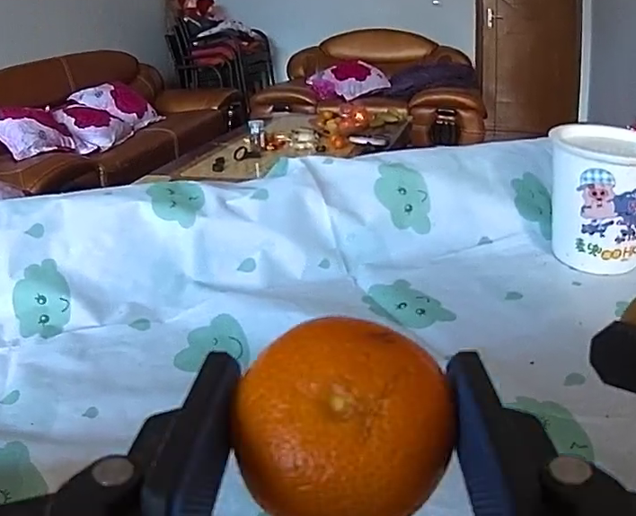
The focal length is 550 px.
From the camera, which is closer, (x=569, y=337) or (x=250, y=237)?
(x=569, y=337)

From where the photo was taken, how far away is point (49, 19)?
2947 millimetres

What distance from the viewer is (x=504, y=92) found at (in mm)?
4072

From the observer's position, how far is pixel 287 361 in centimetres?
10.4

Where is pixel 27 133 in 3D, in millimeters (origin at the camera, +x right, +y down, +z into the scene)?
(-1291, -533, 2144)

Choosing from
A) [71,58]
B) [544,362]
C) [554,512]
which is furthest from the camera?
[71,58]

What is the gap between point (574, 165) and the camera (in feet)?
1.146

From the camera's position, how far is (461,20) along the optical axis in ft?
12.842

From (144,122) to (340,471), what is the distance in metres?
3.135

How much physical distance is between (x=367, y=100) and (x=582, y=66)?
6.561 ft

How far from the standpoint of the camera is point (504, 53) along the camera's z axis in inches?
155.70

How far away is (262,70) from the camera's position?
4158 mm

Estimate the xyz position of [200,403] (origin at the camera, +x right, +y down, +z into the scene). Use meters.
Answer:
(-0.022, 0.027, 0.098)

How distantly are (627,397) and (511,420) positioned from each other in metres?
0.201

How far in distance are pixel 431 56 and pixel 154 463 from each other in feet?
13.142

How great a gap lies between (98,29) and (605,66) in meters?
3.692

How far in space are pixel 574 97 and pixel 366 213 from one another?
13.989 feet

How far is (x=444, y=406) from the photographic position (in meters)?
0.102

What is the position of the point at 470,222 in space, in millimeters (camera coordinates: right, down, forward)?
(122, -28, 429)

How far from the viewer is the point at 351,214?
0.411m

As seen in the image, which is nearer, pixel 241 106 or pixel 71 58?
pixel 71 58

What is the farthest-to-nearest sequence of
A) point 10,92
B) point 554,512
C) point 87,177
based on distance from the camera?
point 10,92 → point 87,177 → point 554,512
